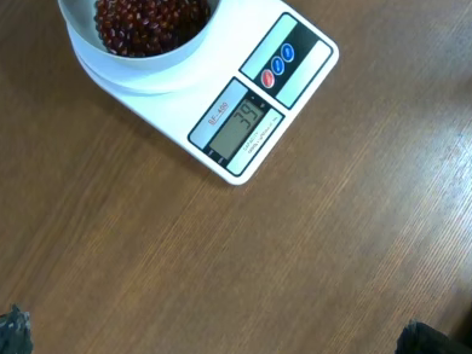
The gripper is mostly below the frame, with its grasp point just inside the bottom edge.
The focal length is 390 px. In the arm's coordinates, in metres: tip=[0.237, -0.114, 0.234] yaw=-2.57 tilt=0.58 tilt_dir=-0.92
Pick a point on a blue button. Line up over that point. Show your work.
Blue button: at (287, 51)
Where the gripper would land: (232, 274)
Gap right in the image: about 0.047 m
Gap up in the image: about 0.192 m
Image right, in the arm's axes = (cos(yaw), sin(yaw)) = (cos(-2.57), sin(-2.57)) = (-0.841, -0.541)
Image up, in the arm's axes = (-sin(yaw), cos(yaw)) = (0.541, -0.841)
Move = gap right * image right + gap up * image up = 0.047 * (-0.841, -0.541) + 0.192 * (0.541, -0.841) = (0.064, -0.187) m
New position = tip + move = (0.237, -0.114) + (0.064, -0.187) = (0.301, -0.301) m
Distance to move = sqrt(0.064^2 + (-0.187)^2) = 0.198 m
Lined up to begin with (within 0.02 m)? 0.198 >= 0.02, so no
